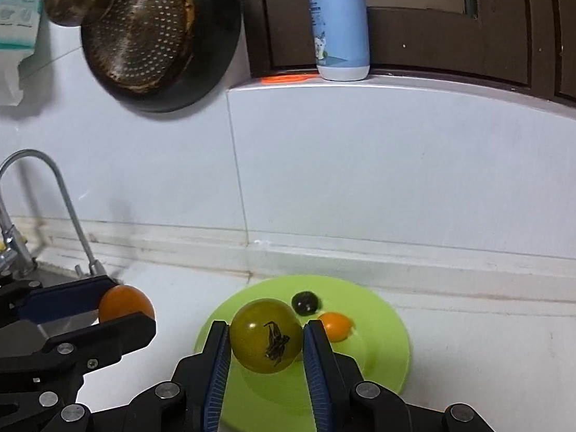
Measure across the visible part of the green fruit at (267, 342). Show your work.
True span ≈ 2.7 cm
Endpoints: (253, 300), (277, 371)
Span in pixels = √((277 - 253)² + (371 - 300)²) = 75 px
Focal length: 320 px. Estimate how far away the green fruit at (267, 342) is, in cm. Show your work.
Distance = focal length · true span / span in pixels = 320 · 2.7 / 75 = 11.5 cm
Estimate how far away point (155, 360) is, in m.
0.33
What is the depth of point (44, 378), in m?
0.08
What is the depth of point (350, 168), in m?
0.33
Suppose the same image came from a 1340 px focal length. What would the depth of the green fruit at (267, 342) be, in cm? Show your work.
Distance = focal length · true span / span in pixels = 1340 · 2.7 / 75 = 48.2 cm
